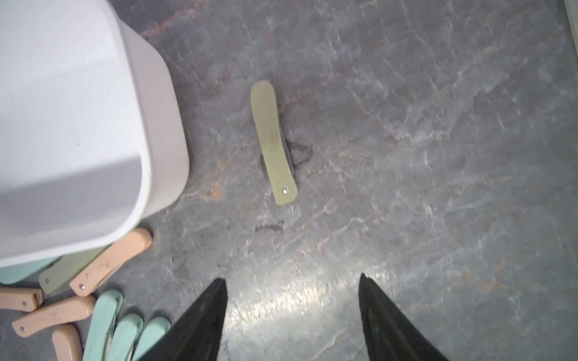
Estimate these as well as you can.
up/down move to align with the white storage box at x=95, y=157 (tool frame): 15mm up
the white storage box at x=95, y=157 forward offset from the gripper tips along the tool axis: 122mm
the white storage box at x=95, y=157 side relative to gripper (left/right): left
